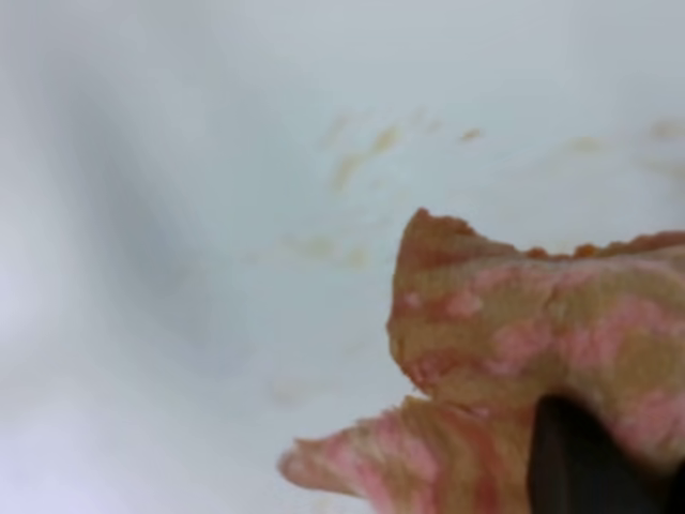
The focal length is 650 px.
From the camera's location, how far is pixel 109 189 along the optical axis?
24.7cm

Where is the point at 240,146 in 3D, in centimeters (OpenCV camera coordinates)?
(-3.4, -4.9, 24.5)

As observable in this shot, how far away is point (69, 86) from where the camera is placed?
0.251 metres

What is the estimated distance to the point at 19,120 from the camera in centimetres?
25.1

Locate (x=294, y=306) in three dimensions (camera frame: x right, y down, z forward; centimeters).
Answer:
(-1.3, 1.1, 23.8)

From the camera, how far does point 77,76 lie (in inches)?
9.87

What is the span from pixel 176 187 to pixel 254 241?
36 millimetres

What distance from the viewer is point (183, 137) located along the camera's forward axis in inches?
9.73

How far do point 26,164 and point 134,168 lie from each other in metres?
0.042

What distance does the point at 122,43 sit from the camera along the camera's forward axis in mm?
250

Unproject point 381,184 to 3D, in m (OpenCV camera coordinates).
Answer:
(0.019, -0.034, 0.241)

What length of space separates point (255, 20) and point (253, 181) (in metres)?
0.062

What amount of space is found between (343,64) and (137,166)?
8.7 centimetres

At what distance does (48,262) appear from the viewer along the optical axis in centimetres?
24.5

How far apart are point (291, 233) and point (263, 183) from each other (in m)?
0.022

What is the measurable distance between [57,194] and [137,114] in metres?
0.043

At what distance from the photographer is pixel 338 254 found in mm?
238

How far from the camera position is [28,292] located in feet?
0.801
